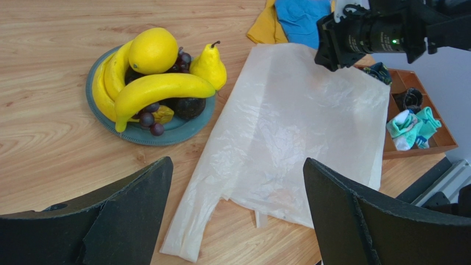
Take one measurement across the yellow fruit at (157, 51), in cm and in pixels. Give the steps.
Physical size ≈ 7.3 cm
Edge pixels: (129, 51), (178, 51)
Apparent size = 178 - 129 = 49 px
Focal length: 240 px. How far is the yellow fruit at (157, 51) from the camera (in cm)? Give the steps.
Depth = focal length × physical size / apparent size = 240 × 7.3 / 49 = 35.8 cm
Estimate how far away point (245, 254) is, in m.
0.384
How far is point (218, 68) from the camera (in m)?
0.423
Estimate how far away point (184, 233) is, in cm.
35.3
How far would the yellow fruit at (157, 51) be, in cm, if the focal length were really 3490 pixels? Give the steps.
Depth = focal length × physical size / apparent size = 3490 × 7.3 / 49 = 519.9 cm
